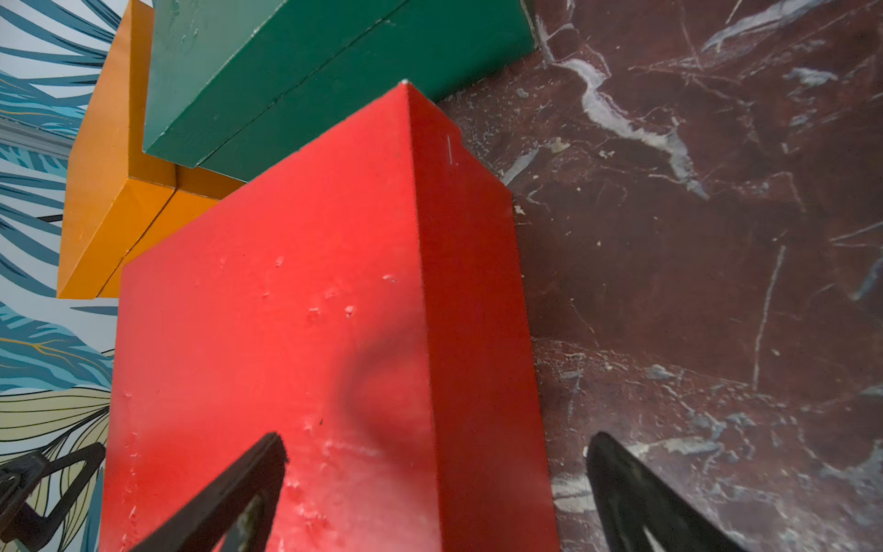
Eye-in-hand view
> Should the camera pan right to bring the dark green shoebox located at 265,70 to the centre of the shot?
no
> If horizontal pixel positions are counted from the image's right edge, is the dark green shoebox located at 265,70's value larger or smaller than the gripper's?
larger
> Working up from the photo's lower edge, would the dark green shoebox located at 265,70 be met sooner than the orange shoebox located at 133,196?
no
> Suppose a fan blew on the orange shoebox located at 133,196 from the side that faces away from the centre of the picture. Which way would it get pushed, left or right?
right
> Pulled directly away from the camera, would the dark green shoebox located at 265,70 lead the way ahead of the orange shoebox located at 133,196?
no
